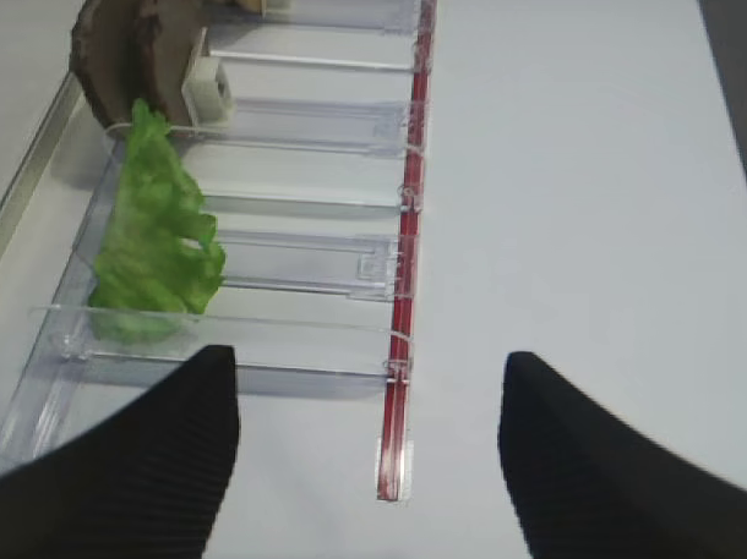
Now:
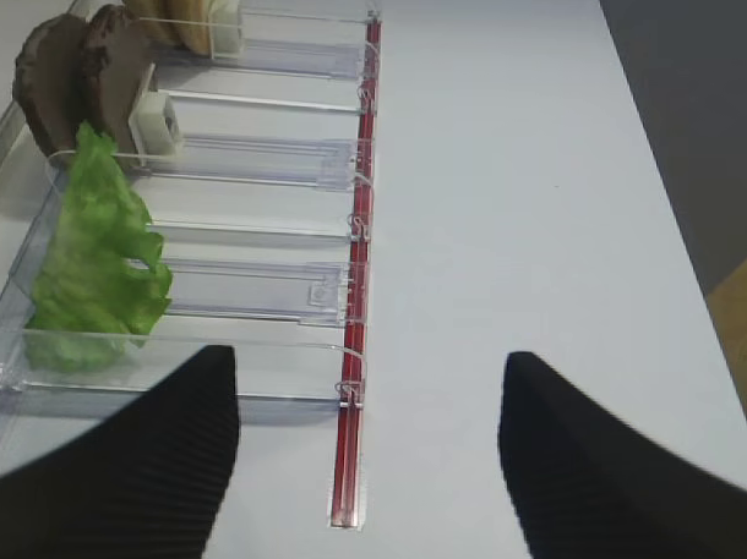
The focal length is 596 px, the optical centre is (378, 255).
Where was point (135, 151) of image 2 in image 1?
[189, 120]
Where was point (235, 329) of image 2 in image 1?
[284, 304]
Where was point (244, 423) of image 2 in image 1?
[294, 397]
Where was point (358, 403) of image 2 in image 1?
[405, 379]
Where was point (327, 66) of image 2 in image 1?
[381, 21]
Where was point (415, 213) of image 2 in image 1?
[469, 183]
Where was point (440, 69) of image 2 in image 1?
[500, 22]
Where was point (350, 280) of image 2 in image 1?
[400, 253]
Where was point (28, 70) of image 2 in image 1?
[84, 42]
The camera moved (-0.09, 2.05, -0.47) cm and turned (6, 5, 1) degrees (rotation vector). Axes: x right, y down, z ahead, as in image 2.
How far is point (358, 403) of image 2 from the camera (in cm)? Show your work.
Same point in image 1: (405, 379)
Lens distortion: small
With the camera's turn undone = (405, 379) rotated by (-6, -5, -1) degrees = (356, 446)
Disparity in y = 446 - 403 = 43 px
Pixels from centre = 446 - 255 = 191 px
Depth = (focal length * move down - pixels from centre * move ahead) / disparity = (596 * 2.05 - 191 * (-0.47)) / 43 = (1221.8 - (-89.77)) / 43 = 1311.57 / 43 = 30.5 cm
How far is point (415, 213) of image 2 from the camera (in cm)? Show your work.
Same point in image 1: (469, 183)
Lens distortion: small
With the camera's turn undone = (469, 183) rotated by (-6, -5, -1) degrees = (415, 245)
Disparity in y = 245 - 213 = 32 px
Pixels from centre = 245 - 255 = -10 px
Depth = (focal length * move down - pixels from centre * move ahead) / disparity = (596 * 2.05 - (-10) * (-0.47)) / 32 = (1221.8 - 4.7) / 32 = 1217.1 / 32 = 38.0 cm
